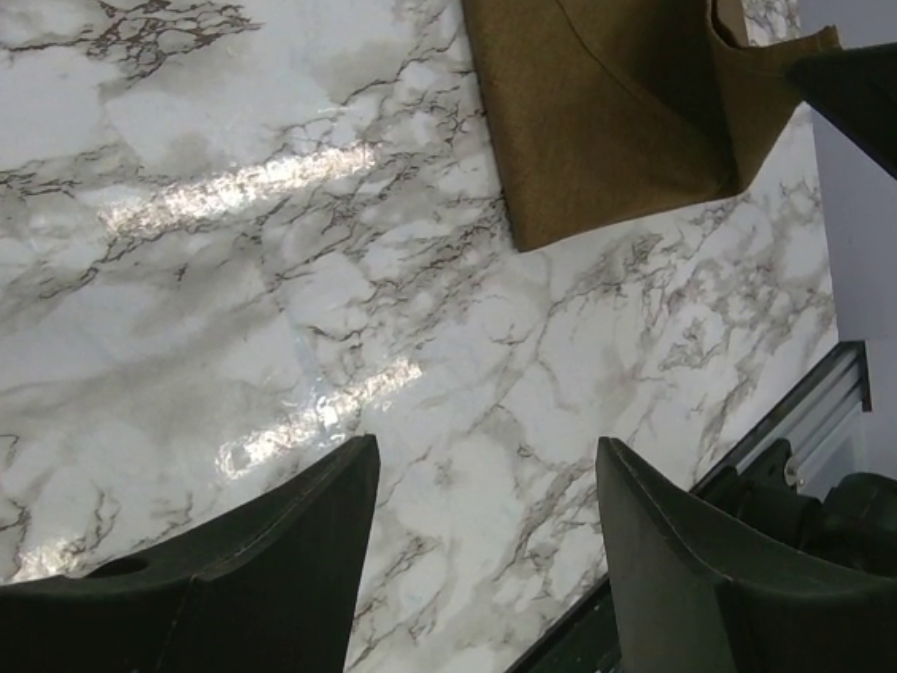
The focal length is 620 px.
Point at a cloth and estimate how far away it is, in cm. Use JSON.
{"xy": [632, 107], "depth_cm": 42.9}
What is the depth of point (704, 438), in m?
0.53
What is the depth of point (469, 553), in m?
0.36
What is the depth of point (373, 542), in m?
0.32
